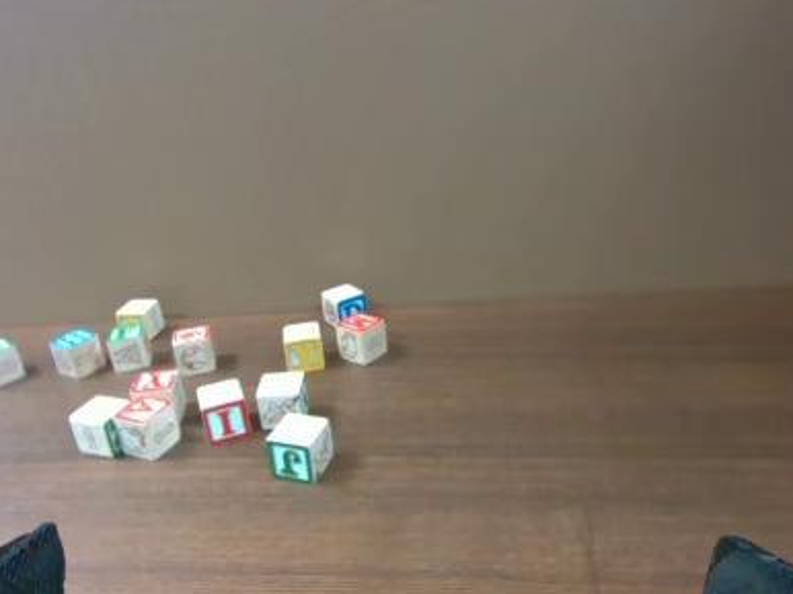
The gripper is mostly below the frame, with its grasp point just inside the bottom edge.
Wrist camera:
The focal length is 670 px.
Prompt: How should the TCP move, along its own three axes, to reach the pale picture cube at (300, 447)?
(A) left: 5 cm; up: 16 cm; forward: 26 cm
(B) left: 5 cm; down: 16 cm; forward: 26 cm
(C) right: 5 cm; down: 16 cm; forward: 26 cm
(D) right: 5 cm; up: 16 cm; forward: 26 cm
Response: B

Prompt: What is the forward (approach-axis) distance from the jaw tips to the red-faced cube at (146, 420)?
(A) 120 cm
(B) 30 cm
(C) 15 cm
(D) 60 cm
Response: B

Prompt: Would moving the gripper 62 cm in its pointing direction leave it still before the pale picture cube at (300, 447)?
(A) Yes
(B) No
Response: B

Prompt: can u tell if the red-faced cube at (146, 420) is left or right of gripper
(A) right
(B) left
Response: B

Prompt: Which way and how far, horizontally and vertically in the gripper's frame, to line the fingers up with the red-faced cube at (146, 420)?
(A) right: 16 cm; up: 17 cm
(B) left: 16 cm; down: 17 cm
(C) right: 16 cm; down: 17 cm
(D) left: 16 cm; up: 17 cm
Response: B

